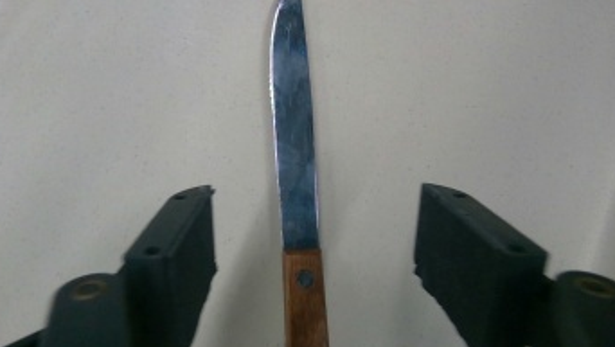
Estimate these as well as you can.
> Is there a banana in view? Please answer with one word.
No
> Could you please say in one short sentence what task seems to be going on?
The gripper seems to be lining up to pick up a knife with a wooden handle.
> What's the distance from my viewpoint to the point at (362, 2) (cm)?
about 17.0 centimeters
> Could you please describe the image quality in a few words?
Slightly soft and low resolution
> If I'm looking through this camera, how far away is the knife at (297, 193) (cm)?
about 14.7 centimeters
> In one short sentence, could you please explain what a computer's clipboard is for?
It temporarily holds copied or cut content so it can be pasted elsewhere.
